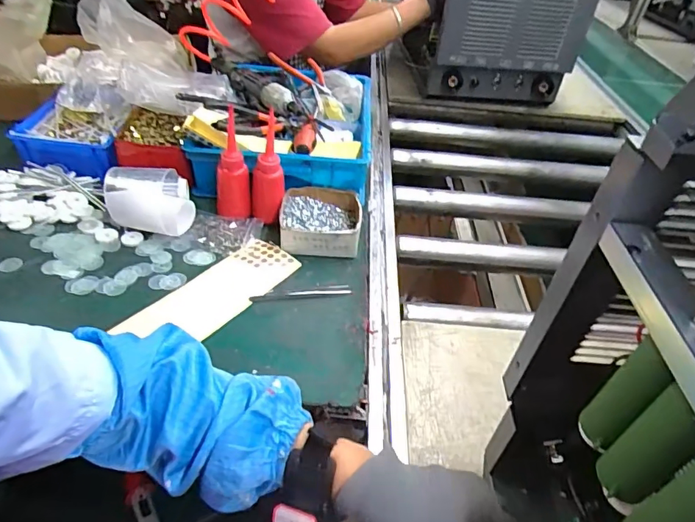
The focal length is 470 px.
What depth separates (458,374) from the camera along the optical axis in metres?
0.55

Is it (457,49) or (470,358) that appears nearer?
(470,358)

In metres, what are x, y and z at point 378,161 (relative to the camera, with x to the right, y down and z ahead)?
(0.059, -0.189, 0.903)

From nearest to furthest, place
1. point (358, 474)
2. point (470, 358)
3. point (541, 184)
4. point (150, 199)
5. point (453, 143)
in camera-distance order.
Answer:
point (358, 474), point (470, 358), point (150, 199), point (541, 184), point (453, 143)

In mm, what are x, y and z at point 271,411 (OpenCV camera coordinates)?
(-57, 114, 356)

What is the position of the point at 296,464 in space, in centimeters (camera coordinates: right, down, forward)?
(-3.8, 15.1, 35.1)

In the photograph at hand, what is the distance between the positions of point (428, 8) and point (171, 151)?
0.71m

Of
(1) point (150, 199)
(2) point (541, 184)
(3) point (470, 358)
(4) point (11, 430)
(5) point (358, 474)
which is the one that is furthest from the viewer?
(2) point (541, 184)

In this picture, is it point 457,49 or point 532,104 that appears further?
point 532,104

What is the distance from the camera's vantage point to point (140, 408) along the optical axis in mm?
339

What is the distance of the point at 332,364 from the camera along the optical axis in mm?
513

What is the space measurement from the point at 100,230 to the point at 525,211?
0.71 meters

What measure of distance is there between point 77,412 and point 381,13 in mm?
1021

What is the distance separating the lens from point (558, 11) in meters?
1.01

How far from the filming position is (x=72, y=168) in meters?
0.72

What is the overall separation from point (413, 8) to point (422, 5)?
0.02 m

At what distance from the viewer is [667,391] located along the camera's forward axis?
238mm

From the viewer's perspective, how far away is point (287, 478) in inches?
14.01

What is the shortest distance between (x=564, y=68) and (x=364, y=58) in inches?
17.86

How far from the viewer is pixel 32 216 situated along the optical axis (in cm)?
64.5

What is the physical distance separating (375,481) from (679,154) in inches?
11.12

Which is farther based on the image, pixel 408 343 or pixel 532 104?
pixel 532 104

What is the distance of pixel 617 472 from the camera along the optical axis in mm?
266
